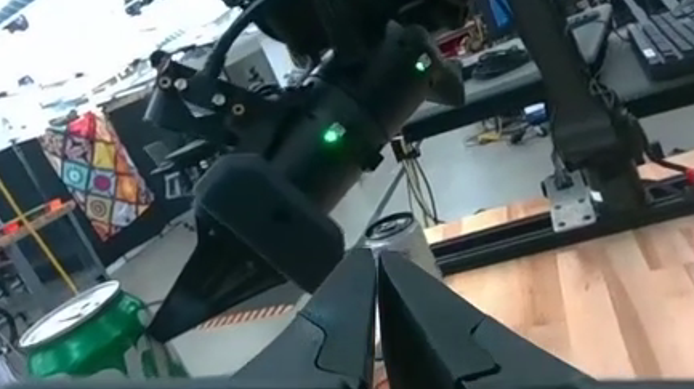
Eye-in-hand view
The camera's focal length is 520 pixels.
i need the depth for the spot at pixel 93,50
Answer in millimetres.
It's 4879 millimetres away.
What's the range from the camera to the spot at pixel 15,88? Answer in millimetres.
Around 4578 millimetres.
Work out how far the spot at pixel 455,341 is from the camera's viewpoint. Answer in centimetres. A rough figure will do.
About 7 centimetres.
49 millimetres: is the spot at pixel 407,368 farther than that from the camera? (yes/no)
Yes.
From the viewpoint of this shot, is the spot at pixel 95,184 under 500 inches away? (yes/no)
Yes.
